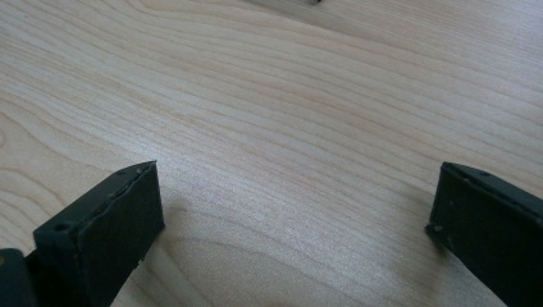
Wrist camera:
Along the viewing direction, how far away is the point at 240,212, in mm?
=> 98 millimeters
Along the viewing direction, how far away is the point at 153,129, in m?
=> 0.113 meters
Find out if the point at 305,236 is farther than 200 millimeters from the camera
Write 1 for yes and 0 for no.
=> 0
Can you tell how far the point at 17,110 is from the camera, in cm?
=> 11.7 centimeters
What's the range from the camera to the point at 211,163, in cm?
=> 10.6 centimeters
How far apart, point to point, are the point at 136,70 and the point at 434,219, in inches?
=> 5.3 inches
